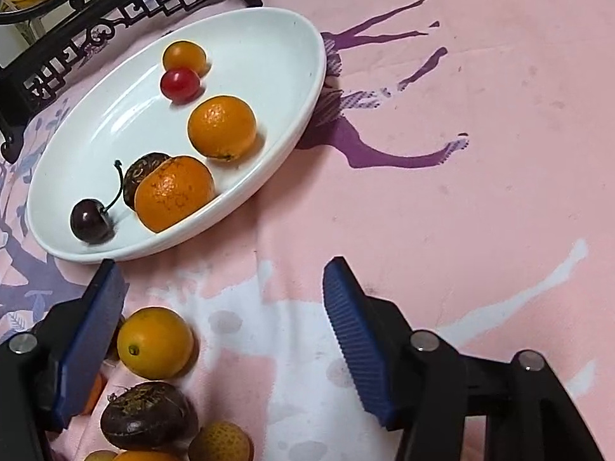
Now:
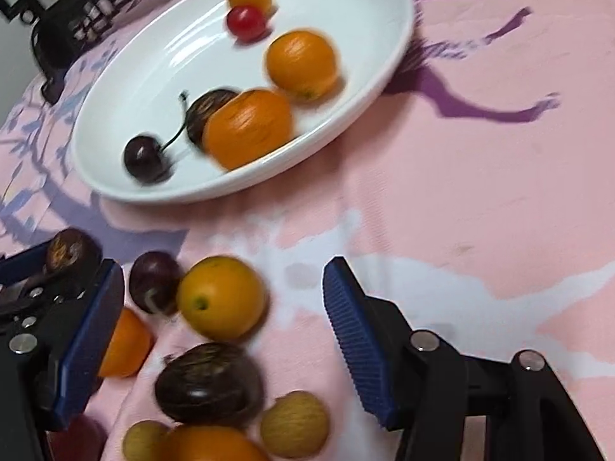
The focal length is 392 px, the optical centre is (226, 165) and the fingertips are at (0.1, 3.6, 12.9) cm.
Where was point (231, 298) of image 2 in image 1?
[160, 343]
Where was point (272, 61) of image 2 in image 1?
[193, 128]
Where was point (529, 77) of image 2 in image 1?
[440, 119]
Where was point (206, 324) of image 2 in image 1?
[140, 367]
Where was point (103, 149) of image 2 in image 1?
[54, 212]
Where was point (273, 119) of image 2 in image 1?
[191, 185]
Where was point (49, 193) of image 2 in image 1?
[11, 250]
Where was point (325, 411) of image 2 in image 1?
[247, 438]
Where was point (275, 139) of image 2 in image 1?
[193, 202]
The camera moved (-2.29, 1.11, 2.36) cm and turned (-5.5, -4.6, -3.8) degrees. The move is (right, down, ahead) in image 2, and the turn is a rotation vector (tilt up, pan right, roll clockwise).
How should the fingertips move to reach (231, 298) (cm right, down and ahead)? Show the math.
Match in image 1: (160, 343)
Lens distortion: too large to triangulate
Depth ≈ 14.0 cm
Right of the camera ≈ 0.2 cm
Down from the camera ≈ 4.9 cm
From the fingertips = (right, down, depth) − fingertips = (0.2, 4.9, 14.0) − (0.1, 3.6, 12.9) = (0.1, 1.3, 1.1) cm
If I closed now, would that point be between the fingertips? maybe
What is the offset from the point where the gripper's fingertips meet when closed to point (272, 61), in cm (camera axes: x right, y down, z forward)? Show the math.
Match in image 1: (193, 128)
Lens distortion: small
Without the rotation = (193, 128) rotated by (5.5, 4.6, 3.8) degrees = (228, 89)
Shift in x = 228 − 272 = -44 px
Pixels from centre = 228 − 226 = 2 px
Depth = (focal length × move right − pixels from centre × move ahead) ÷ shift = (392 × (-2.29) − 2 × 2.36) ÷ (-44) = (-897.68 − 4.72) ÷ (-44) = -902.4 ÷ (-44) = 20.5 cm
Right of the camera ≈ 2.5 cm
Down from the camera ≈ -5.6 cm
From the fingertips = (right, down, depth) − fingertips = (2.5, -5.6, 20.5) − (0.1, 3.6, 12.9) = (2.4, -9.2, 7.6) cm
If I closed now, would that point be between the fingertips? no
